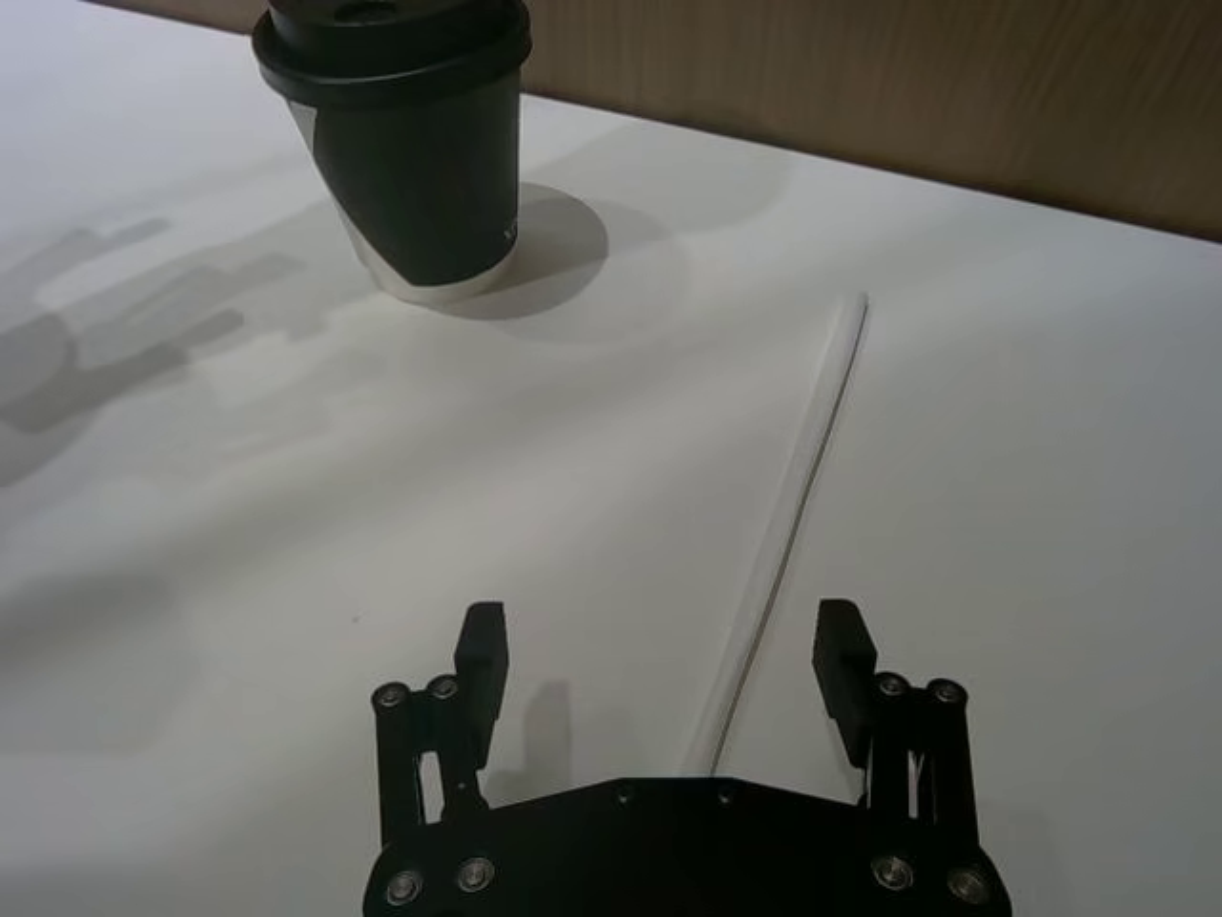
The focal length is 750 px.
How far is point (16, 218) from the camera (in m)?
0.338
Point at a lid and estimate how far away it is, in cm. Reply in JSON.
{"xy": [329, 52], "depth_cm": 21.4}
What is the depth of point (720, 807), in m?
0.111
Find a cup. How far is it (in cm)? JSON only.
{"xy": [401, 90], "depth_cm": 21.8}
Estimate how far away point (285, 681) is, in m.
0.208
